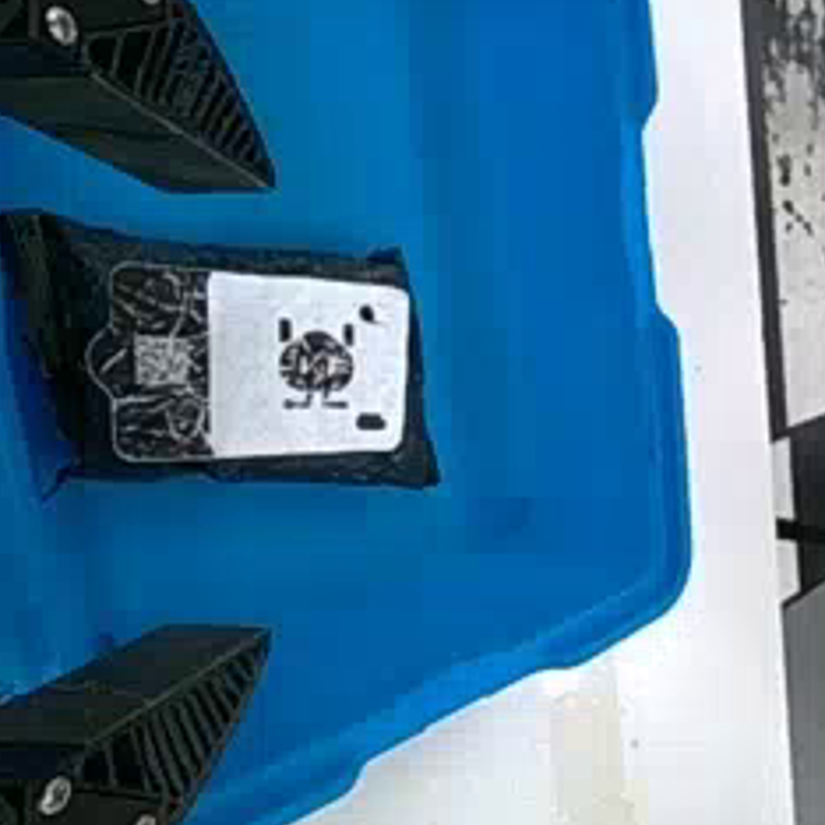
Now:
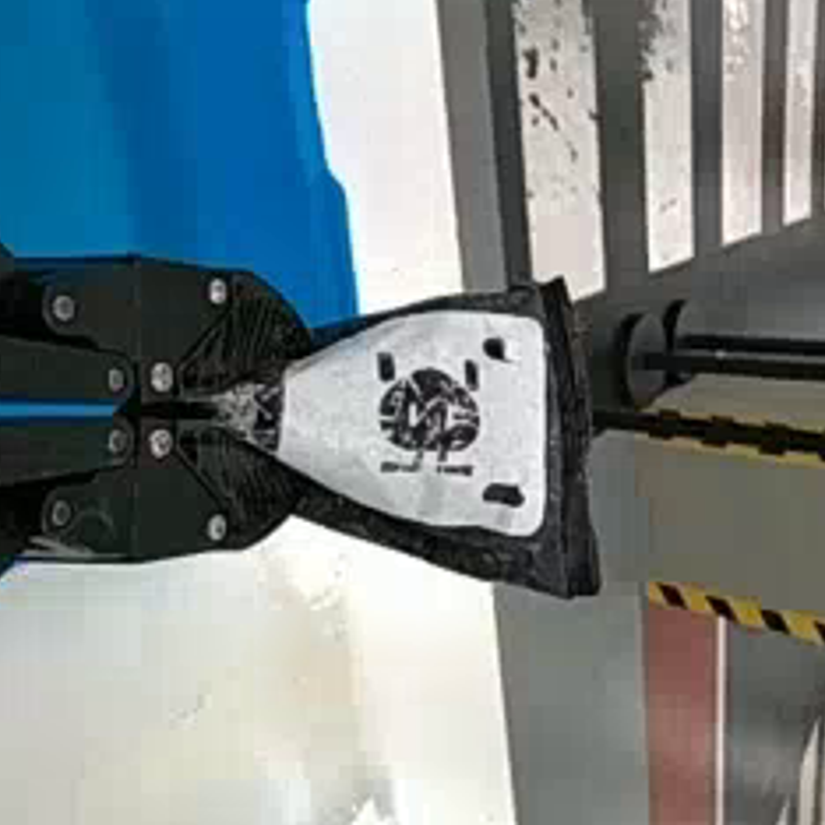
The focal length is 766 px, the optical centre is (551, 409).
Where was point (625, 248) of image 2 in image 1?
out of view
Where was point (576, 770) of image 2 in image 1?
out of view
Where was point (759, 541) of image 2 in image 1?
out of view
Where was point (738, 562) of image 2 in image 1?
out of view
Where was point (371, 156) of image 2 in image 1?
[680, 286]
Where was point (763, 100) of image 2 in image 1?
out of view
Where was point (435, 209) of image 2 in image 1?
[743, 340]
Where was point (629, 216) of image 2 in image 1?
out of view
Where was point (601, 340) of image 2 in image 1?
out of view
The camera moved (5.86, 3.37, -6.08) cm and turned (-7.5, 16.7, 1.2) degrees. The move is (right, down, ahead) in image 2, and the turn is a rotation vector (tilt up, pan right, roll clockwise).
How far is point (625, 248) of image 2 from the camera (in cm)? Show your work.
Match in image 1: out of view, so can't triangulate
Depth by eye ≈ 246.2 cm
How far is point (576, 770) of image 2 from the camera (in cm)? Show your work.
Match in image 1: out of view, so can't triangulate
Depth by eye ≈ 255.6 cm
